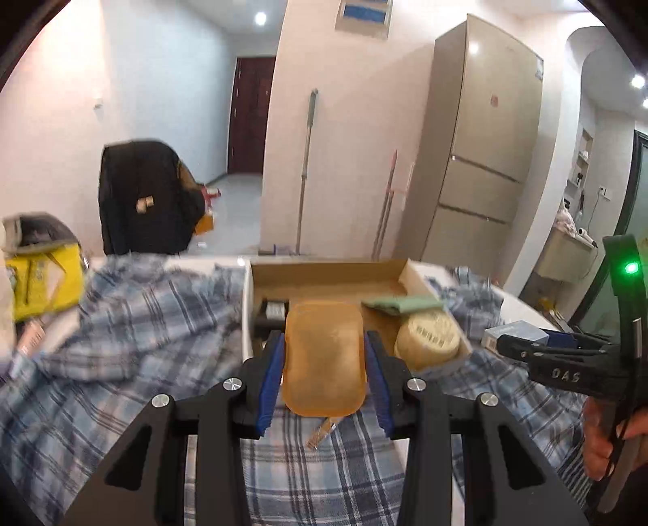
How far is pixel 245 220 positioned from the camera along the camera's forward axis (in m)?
2.352

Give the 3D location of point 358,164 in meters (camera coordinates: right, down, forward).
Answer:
(0.209, -0.671, 1.415)

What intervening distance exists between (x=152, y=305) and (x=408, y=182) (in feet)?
5.133

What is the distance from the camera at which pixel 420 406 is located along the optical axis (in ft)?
0.213

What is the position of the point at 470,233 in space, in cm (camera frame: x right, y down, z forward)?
(76.9, -21.1, 113.7)

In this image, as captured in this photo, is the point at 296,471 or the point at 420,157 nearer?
the point at 296,471

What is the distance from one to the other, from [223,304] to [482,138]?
123.5cm

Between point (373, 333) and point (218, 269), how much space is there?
0.310 m

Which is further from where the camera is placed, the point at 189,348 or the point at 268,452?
the point at 189,348

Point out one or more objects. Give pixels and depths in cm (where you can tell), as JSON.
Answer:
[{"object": "cardboard box", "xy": [324, 268], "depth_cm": 34.8}, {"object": "translucent orange block", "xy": [324, 357], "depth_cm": 11.5}, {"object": "yellow bag", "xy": [39, 278]}, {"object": "dark-draped chair", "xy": [146, 194], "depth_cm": 99.1}, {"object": "small metal clip", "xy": [321, 431], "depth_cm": 18.6}, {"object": "fridge", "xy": [481, 161], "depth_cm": 92.7}]

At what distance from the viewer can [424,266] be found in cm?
47.6

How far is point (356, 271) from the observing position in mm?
362

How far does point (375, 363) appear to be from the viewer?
96 mm

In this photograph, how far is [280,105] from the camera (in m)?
1.223

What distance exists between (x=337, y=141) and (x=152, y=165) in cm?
105.9

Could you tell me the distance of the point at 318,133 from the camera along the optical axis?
1.319 meters

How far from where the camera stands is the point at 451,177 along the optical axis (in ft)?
3.267

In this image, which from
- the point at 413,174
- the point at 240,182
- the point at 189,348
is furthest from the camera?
the point at 240,182
